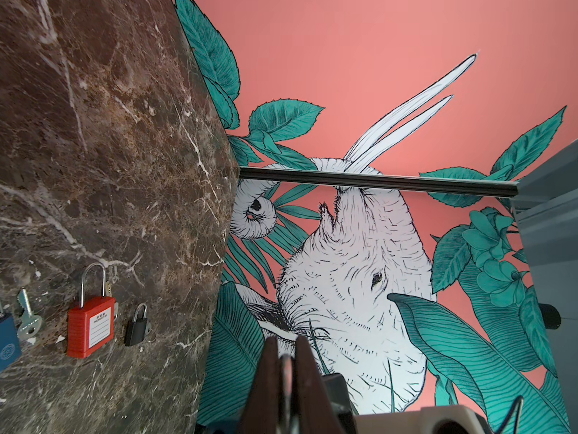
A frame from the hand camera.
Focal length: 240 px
Q1. From where this photo was taken, how far away is the red padlock at column 90, row 326 (inches)?
A1. 9.8

Q2. Give me the range from the camera to point column 480, row 95. (Unit: inches)
A2. 21.7

Q3. Distance of point column 277, row 251 from the lens (inches)?
A3. 32.3

Q4. please estimate depth for point column 411, row 80
(Unit: inches)
A4. 20.8

Q5. Which of point column 224, row 251 and point column 26, row 358 is at the front, depth-wise?
A5. point column 26, row 358

Q6. does point column 396, row 167 exceed 42 inches in distance from the camera
(yes/no)
A6. No.

Q7. I want to know how far point column 512, row 184 is from the camera. (Unit: inches)
A7. 33.2

